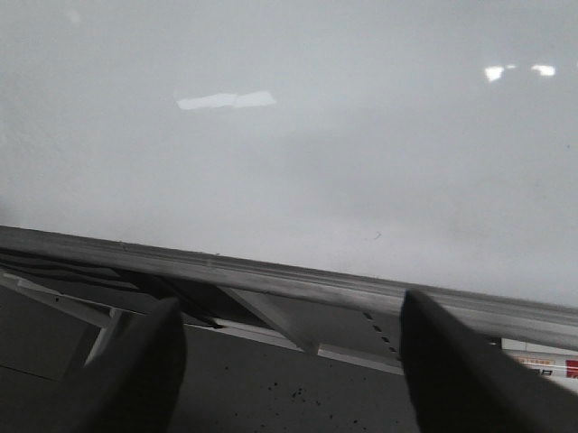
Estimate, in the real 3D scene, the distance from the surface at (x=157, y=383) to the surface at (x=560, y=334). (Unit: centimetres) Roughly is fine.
Close to 18 centimetres.
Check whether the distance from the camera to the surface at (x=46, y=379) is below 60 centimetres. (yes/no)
No.
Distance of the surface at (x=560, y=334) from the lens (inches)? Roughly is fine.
It's about 8 inches away.
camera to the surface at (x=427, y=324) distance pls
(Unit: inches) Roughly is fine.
Depth: 4 inches.
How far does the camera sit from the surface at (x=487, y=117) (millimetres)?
The camera is 177 millimetres from the surface at (x=487, y=117).
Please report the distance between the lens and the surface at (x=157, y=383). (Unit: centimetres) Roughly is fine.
It's 9 centimetres away.
